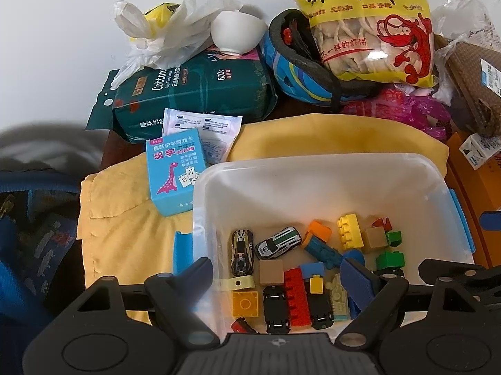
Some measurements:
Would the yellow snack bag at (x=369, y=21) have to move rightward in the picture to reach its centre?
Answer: No.
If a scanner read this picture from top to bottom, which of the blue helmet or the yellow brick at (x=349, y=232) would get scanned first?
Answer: The blue helmet.
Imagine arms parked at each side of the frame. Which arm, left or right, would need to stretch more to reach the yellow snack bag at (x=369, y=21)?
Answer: Left.
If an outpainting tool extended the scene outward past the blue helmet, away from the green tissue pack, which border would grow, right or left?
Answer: Right.
